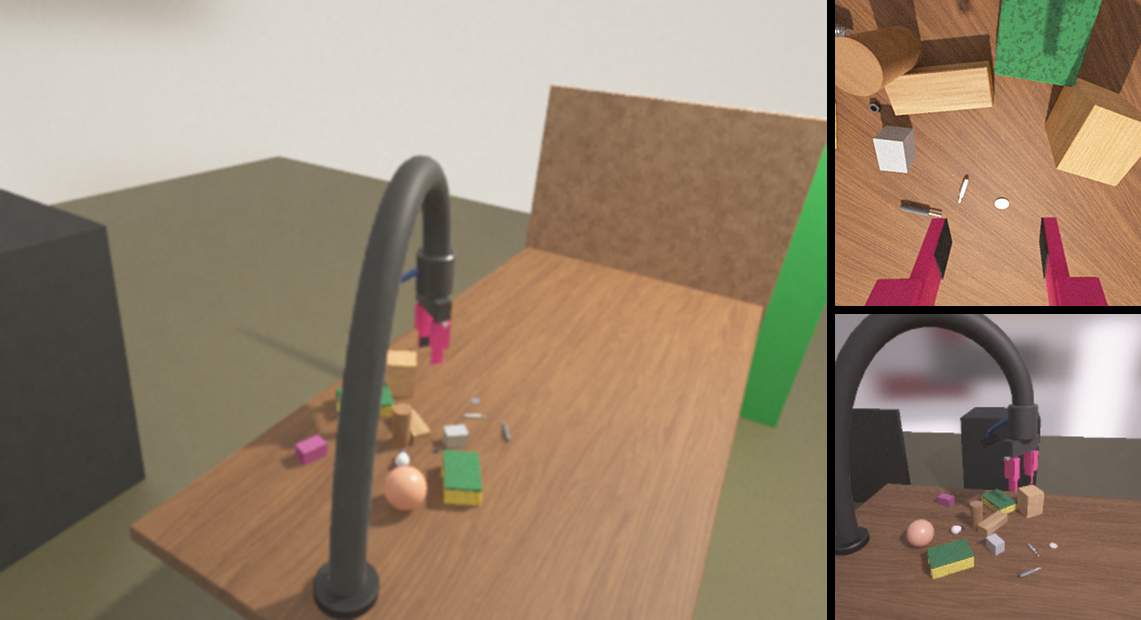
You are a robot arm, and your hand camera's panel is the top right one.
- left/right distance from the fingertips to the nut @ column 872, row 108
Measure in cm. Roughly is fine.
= 13 to the left
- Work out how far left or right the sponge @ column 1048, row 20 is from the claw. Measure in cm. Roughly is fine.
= 4 to the right
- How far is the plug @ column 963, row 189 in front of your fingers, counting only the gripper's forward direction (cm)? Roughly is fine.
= 12
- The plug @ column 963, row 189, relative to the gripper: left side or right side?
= left
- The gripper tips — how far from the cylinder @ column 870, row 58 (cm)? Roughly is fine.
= 13
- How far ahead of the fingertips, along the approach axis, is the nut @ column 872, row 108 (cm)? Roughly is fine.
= 12
